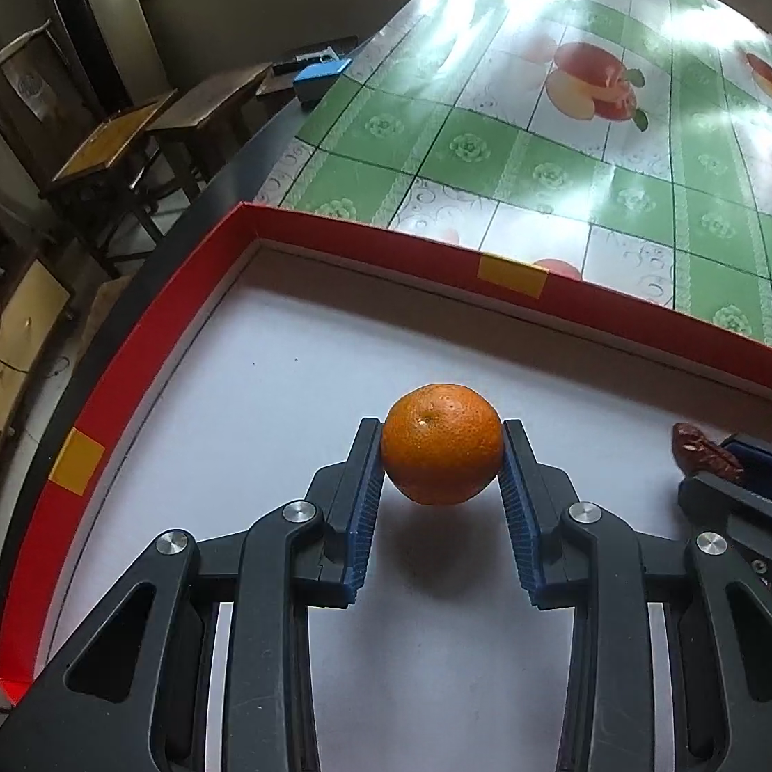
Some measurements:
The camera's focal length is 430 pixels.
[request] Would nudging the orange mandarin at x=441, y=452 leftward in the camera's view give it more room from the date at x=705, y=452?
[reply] Yes
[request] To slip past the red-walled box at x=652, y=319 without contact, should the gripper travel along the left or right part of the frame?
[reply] Left
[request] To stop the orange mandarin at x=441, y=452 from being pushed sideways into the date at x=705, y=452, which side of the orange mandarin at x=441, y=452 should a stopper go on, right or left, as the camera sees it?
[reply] Right
